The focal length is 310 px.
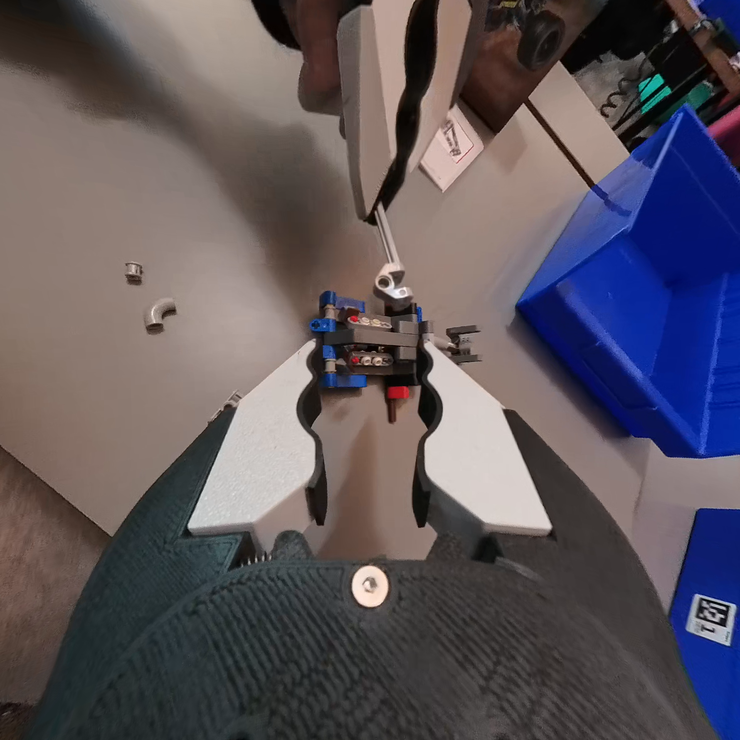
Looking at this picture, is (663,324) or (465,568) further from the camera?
(663,324)

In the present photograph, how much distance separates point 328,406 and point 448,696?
164mm

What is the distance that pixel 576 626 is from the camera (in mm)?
45

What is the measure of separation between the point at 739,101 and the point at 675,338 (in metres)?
1.429

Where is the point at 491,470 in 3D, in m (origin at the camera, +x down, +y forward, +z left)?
(0.024, 0.073, -0.029)

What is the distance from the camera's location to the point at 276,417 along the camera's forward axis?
3.46 inches

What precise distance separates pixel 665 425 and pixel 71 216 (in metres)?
0.443

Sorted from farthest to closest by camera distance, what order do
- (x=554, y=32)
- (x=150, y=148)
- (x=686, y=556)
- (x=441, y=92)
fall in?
(x=686, y=556) > (x=554, y=32) > (x=150, y=148) > (x=441, y=92)

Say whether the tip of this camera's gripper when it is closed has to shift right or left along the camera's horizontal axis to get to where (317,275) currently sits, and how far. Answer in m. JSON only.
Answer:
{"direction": "left", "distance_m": 0.037}

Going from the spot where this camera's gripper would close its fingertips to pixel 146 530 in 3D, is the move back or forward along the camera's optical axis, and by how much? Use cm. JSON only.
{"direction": "back", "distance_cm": 9.2}

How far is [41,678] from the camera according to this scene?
0.181m

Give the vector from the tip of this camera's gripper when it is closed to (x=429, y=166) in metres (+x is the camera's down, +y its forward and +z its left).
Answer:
(-0.177, 0.139, -0.056)

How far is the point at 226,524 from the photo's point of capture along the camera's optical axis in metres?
0.062

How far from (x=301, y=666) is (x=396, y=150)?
0.170 meters

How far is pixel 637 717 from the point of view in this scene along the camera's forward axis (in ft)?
0.125

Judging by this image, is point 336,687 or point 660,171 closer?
point 336,687

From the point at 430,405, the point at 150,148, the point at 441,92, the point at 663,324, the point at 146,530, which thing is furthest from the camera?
the point at 663,324

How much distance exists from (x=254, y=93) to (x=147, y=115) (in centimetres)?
8.1

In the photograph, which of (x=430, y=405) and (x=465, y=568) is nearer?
(x=465, y=568)

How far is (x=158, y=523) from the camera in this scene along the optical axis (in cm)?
6.2

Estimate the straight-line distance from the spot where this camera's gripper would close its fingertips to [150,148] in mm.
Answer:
187

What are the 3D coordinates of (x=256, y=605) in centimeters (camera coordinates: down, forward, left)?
(3.6, 4.7, 1.7)

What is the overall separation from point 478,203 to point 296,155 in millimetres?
181

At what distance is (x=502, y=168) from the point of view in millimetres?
343

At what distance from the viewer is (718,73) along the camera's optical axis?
3.278 feet

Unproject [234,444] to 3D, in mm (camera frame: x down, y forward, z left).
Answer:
(19, 79, 35)

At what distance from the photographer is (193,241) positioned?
0.623 feet
